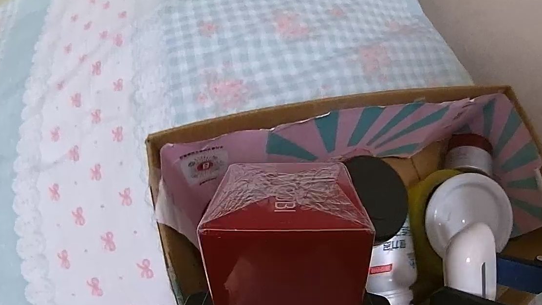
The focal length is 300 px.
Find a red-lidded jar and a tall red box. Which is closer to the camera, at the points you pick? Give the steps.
Red-lidded jar: pixel (468, 151), depth ≈ 26.5 cm
Tall red box: pixel (284, 235), depth ≈ 7.4 cm
Compare the depths: 7.4 < 26.5
Answer: tall red box
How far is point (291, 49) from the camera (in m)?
0.298
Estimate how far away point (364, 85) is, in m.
0.300
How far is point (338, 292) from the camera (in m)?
0.081
